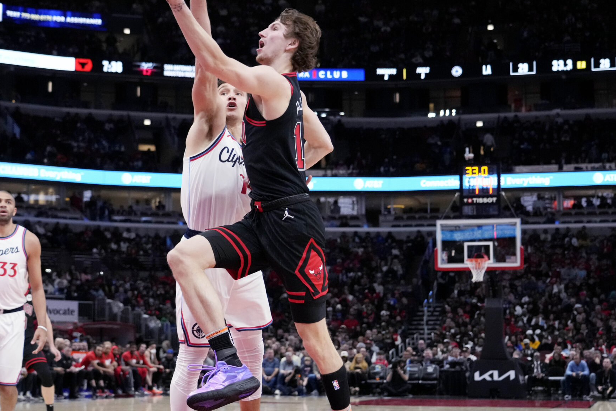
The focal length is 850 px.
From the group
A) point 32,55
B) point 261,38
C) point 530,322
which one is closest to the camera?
point 261,38

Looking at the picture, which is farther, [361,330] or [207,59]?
[361,330]

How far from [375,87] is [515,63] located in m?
6.98

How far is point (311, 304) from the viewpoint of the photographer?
4574 mm

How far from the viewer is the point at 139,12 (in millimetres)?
40850

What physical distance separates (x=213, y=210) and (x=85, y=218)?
3194cm

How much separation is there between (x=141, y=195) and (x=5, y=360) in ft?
111

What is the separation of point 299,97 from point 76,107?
35.2 m

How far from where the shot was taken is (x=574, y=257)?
33367 millimetres

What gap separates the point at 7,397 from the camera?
737cm

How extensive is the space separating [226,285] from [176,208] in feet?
115

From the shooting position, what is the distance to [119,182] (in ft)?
120

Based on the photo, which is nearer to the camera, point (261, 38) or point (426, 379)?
point (261, 38)

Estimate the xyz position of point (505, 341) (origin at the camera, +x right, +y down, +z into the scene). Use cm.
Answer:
(485, 334, 2101)

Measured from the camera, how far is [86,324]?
2772 cm

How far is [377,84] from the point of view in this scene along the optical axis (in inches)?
1567

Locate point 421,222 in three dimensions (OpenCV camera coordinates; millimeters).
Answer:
(5102, 777, 38376)

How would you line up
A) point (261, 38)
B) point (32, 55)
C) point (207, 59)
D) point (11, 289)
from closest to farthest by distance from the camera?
point (207, 59), point (261, 38), point (11, 289), point (32, 55)

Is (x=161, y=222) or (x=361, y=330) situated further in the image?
(x=161, y=222)

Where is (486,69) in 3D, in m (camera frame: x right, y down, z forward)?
(7.90, -6.02, 37.98)

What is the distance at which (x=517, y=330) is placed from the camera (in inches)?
1049

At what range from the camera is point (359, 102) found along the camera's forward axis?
4292 cm

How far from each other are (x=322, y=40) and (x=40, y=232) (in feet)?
53.9
